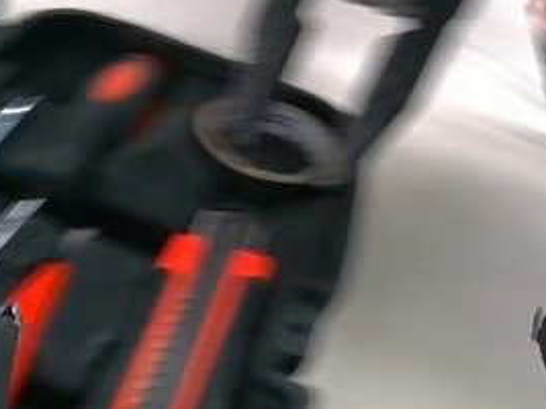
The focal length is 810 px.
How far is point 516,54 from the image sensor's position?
450 millimetres

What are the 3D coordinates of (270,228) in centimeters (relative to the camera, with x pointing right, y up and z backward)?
(-0.1, -0.8, -26.1)

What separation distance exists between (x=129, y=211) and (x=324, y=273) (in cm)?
6.3

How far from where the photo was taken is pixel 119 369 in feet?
0.665

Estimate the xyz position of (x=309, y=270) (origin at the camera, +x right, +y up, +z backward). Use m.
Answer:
(0.011, -0.020, -0.246)

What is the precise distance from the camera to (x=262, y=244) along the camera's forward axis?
0.824 ft

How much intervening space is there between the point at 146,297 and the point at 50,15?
136 mm

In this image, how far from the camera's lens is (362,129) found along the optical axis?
0.272 m

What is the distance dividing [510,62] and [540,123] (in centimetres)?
5.6

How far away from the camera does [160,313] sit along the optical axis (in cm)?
21.7

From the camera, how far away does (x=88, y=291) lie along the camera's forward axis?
8.60 inches

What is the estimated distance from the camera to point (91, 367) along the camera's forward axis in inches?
7.95

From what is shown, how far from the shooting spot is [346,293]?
27.2cm

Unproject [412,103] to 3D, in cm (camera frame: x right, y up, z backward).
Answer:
(4.4, 3.2, -26.8)

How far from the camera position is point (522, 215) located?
0.334 metres

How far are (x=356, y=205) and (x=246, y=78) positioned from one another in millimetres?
56
